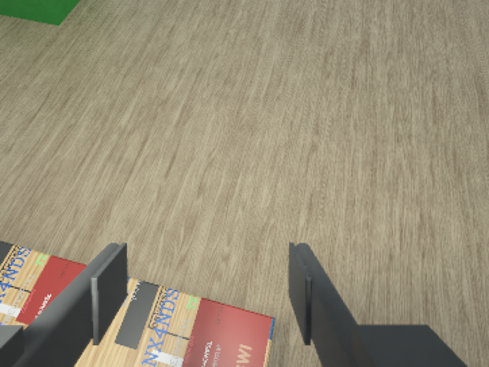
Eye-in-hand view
point (156,336) left-right relation to gripper - left
fingertip-to-point (138,346) displacement - 9.5 cm left; 19.2 cm down; 24.7 cm forward
point (249,344) sideways distance from gripper - 3.1 cm right
required vertical end effector shift to point (156,336), wrist frame - 18.5 cm down
